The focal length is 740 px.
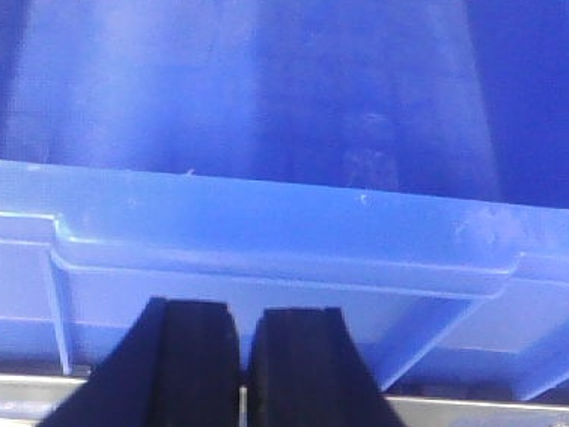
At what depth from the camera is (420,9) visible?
485 millimetres

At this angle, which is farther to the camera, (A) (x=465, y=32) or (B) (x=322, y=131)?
(A) (x=465, y=32)

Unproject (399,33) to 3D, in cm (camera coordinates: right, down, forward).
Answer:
(7.2, -11.3, 47.1)

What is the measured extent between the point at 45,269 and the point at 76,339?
0.078m

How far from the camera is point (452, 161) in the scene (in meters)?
0.429

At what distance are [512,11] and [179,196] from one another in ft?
1.002

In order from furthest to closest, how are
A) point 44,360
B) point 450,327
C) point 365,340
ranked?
point 44,360 → point 365,340 → point 450,327

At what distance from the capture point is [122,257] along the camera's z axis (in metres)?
0.186

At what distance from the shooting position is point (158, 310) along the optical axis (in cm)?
11.2

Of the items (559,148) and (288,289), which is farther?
(559,148)

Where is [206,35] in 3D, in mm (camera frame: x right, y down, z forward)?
(-46, -106, 439)

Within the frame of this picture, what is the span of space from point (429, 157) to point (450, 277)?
0.236 meters

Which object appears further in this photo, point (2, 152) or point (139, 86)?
point (139, 86)

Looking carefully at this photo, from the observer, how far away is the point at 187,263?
0.618 ft

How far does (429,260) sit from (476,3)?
326 mm

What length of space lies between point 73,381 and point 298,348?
0.239 m

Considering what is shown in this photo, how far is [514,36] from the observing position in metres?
0.425

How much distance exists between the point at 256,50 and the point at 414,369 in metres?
0.211

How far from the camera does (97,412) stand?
0.084 metres

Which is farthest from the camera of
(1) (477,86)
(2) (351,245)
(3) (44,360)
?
(1) (477,86)

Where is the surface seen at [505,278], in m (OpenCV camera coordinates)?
(0.057, 0.017, 0.202)

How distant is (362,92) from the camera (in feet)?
1.448

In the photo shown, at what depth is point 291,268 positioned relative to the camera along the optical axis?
0.631ft
